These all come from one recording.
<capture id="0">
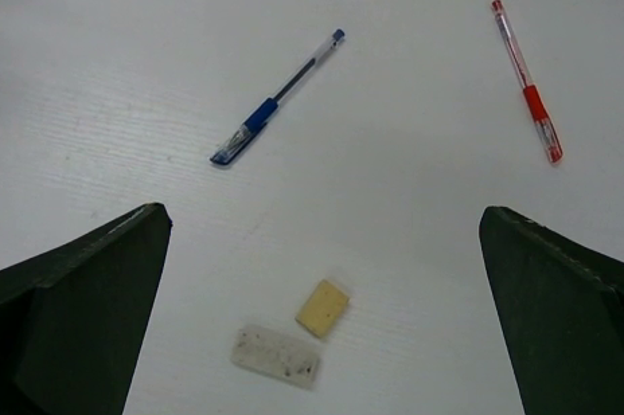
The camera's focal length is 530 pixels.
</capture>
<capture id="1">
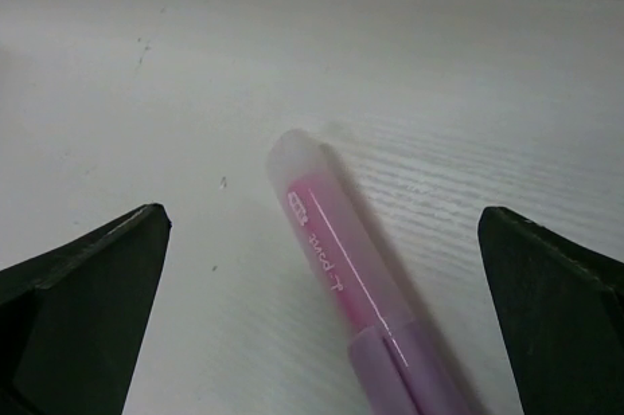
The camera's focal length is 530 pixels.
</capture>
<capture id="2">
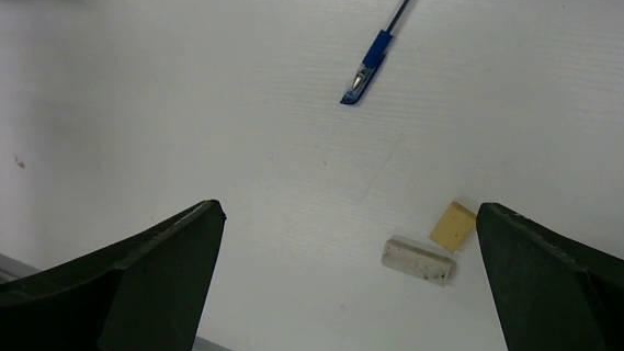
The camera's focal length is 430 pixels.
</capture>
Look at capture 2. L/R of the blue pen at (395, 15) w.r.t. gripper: Right
